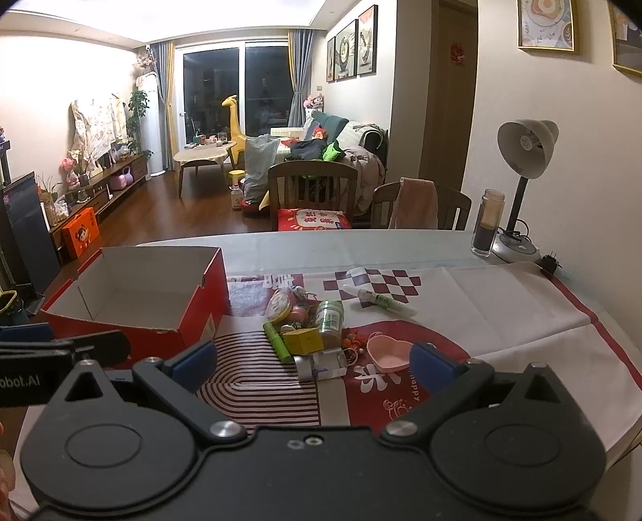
Prompt: Is distance camera to the red box at (193, 317) smaller than 0.96 feet? Return a boolean.
Response: False

Prompt: Is it the point at (80, 344) or the point at (365, 149) that's farther from the camera? Tell me briefly.
Response: I think the point at (365, 149).

Prompt: Give the depth of the point at (456, 168) relative to the camera. Answer in feet. Tell me briefly.
Response: Estimated at 7.5 feet.

